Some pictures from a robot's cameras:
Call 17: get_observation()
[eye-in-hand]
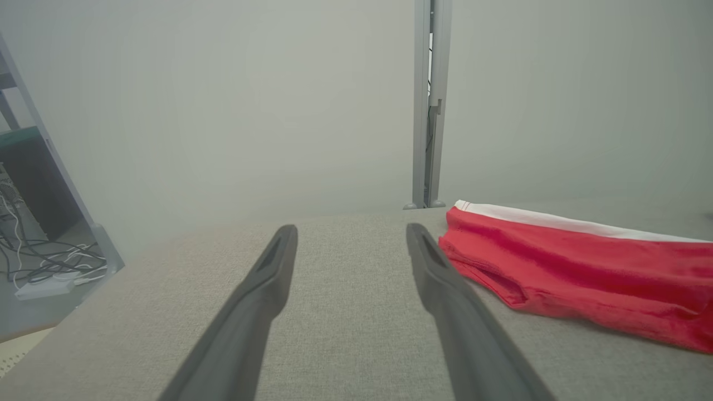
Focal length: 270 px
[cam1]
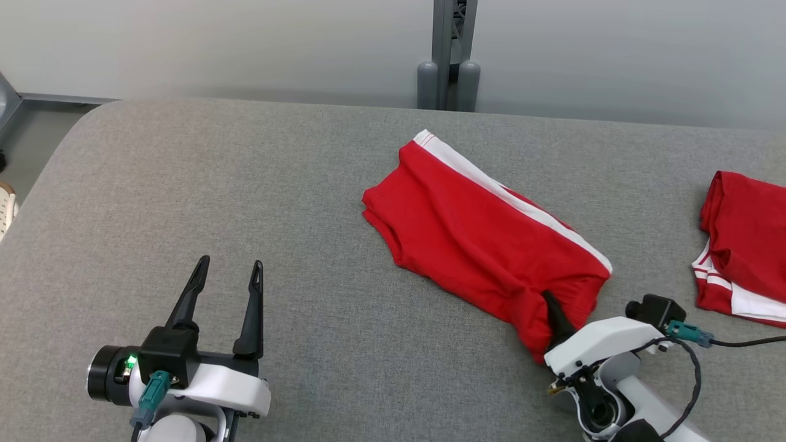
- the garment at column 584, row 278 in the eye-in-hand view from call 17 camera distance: 24.2 cm.
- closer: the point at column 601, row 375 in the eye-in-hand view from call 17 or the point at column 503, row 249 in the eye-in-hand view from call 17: The point at column 601, row 375 in the eye-in-hand view from call 17.
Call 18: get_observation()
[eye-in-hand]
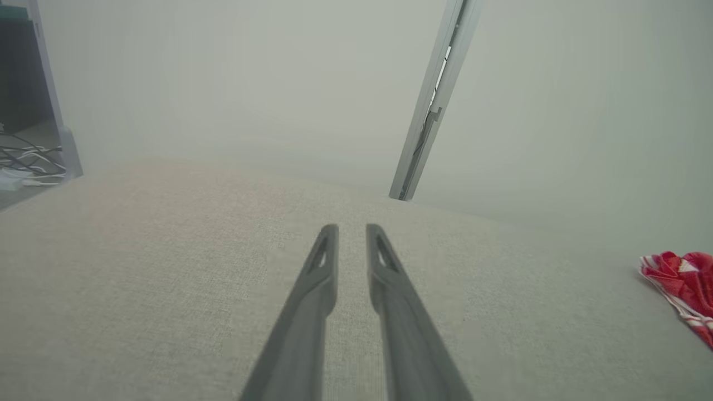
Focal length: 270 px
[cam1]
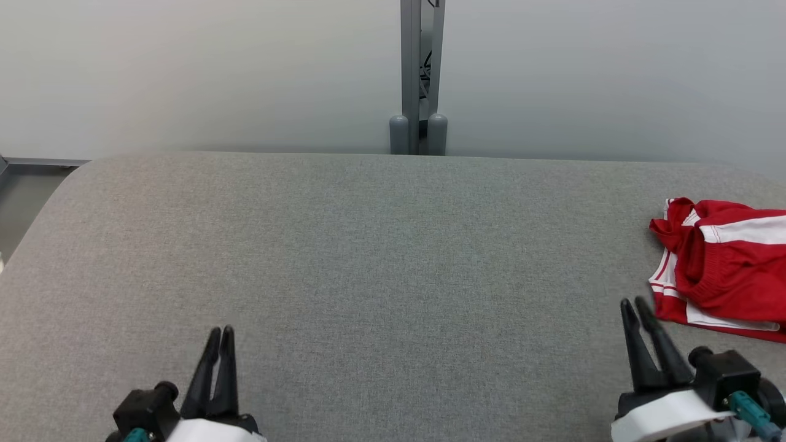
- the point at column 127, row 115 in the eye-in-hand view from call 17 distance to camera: 63.6 cm.
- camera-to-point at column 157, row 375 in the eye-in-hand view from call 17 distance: 21.6 cm.
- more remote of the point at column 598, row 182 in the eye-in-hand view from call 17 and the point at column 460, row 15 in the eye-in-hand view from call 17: The point at column 598, row 182 in the eye-in-hand view from call 17.
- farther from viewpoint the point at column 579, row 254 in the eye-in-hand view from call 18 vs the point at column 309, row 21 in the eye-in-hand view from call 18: The point at column 309, row 21 in the eye-in-hand view from call 18.
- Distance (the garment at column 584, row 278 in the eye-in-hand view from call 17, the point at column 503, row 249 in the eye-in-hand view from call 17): 8.0 cm.
